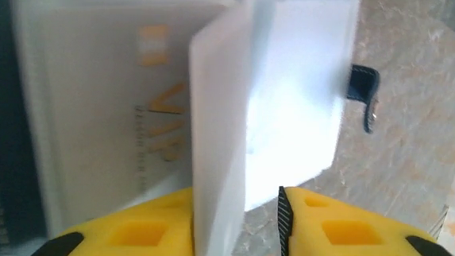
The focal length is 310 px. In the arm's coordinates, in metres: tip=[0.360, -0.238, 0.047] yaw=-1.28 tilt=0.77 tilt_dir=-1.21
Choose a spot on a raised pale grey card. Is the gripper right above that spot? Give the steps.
Raised pale grey card: at (219, 131)
Going straight down, the gripper lands at: (217, 181)
Gap right in the image ~ 0.004 m
Gap up in the image ~ 0.017 m
Image right, in the arm's axes = (cos(yaw), sin(yaw)) = (cos(-1.28), sin(-1.28)) = (0.287, -0.958)
Image up, in the arm's axes = (-sin(yaw), cos(yaw)) = (0.958, 0.287)
Move = gap right * image right + gap up * image up = 0.004 * (0.287, -0.958) + 0.017 * (0.958, 0.287) = (0.017, 0.001) m
Target = tip + move = (0.360, -0.238) + (0.017, 0.001) = (0.377, -0.237) m
Length of the move = sqrt(0.017**2 + 0.001**2) = 0.017 m
Lined up (within 0.02 m)? 0.017 < 0.02, so yes
